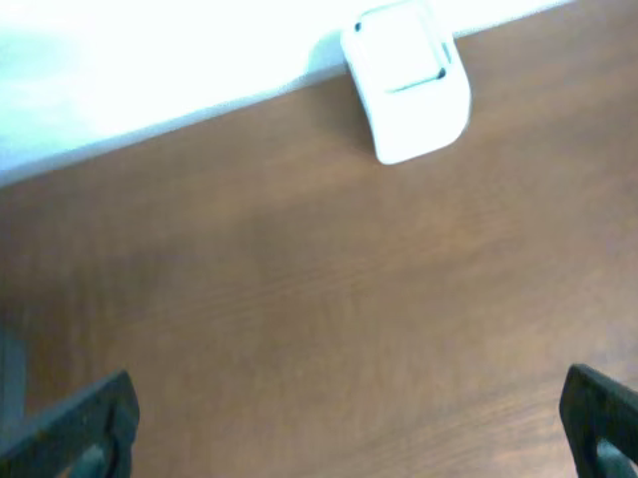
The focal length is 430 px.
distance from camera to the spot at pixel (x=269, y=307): 39.7 centimetres
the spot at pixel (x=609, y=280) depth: 34.9 centimetres
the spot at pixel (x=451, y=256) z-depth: 38.5 centimetres
